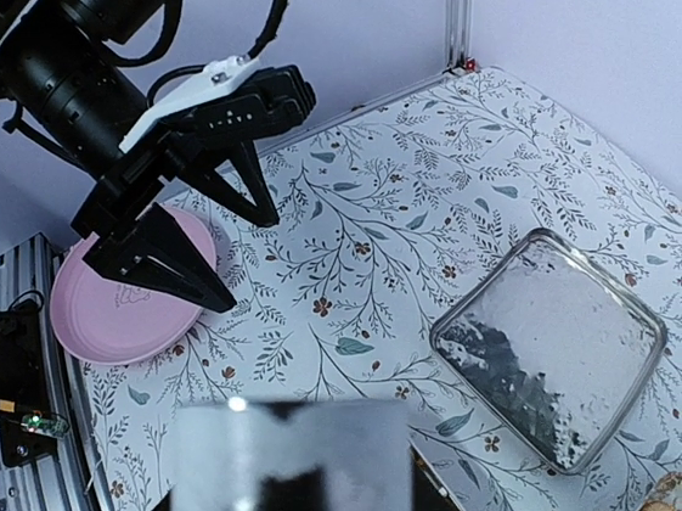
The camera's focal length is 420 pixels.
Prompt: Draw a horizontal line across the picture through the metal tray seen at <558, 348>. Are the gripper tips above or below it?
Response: Below.

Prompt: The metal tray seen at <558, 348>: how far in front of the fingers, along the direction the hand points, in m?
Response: About 0.160 meters.

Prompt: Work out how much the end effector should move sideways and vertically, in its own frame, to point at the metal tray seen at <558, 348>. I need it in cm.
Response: Right 23.0 centimeters, down 14.3 centimeters.

